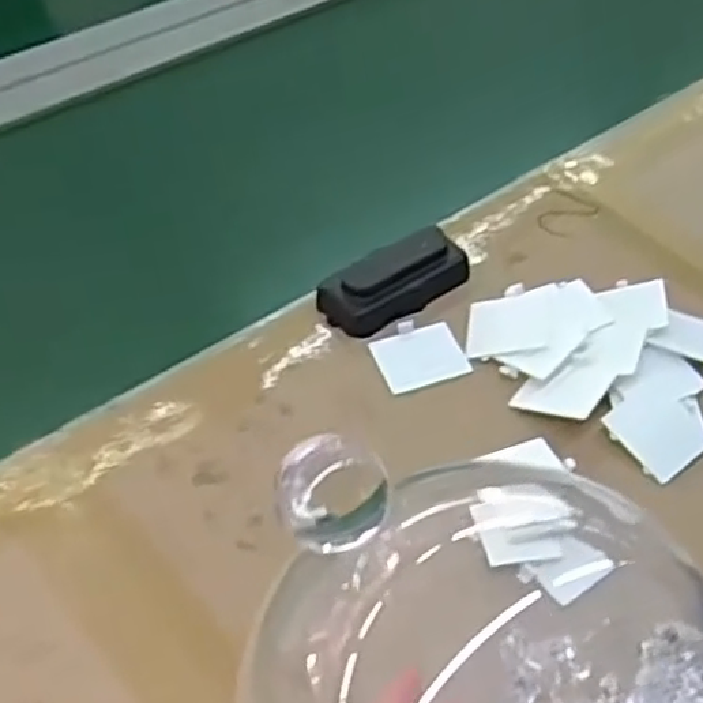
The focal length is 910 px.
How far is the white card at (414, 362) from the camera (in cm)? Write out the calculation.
Opposite edges: (381, 377), (455, 337)
Actual size ≈ 5.6 cm
Apparent size = √((455 − 381)² + (377 − 337)²) = 84 px
Distance = focal length × actual size ÷ apparent size = 910 × 5.6 ÷ 84 = 60.7 cm
